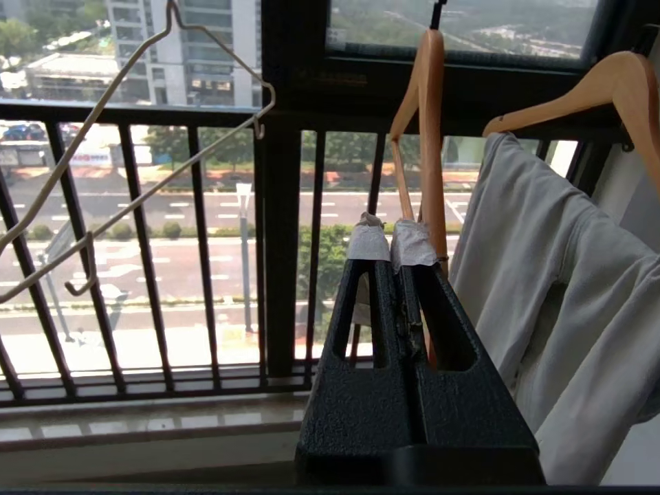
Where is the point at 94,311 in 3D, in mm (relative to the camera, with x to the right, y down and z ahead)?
(-614, 166, 1190)

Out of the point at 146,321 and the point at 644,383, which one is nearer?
the point at 644,383

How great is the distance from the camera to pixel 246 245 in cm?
111.8

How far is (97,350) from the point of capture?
50.29 inches

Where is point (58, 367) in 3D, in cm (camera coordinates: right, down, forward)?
(-75.6, 33.4, 126.8)

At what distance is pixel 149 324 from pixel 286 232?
1.636 feet

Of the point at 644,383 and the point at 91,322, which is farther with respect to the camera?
the point at 91,322

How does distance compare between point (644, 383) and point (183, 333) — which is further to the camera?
point (183, 333)

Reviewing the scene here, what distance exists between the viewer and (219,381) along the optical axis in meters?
1.31

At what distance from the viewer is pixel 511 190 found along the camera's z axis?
561 millimetres

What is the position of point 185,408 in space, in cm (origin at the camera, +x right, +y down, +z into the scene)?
(-41.6, 46.7, 131.0)

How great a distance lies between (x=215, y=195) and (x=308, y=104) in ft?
1.02

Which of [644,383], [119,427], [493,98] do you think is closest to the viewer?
[644,383]

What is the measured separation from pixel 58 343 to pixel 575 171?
4.677ft

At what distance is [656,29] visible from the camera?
34.83 inches

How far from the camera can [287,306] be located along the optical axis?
1181mm

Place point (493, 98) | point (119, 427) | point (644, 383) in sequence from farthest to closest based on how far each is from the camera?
1. point (119, 427)
2. point (493, 98)
3. point (644, 383)

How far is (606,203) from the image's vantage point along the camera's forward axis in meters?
1.06

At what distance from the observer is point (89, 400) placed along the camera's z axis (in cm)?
129.7

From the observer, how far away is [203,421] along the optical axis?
1286mm

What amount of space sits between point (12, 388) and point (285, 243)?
35.21 inches

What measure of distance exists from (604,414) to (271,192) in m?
0.77

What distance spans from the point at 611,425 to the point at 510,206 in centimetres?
28.4
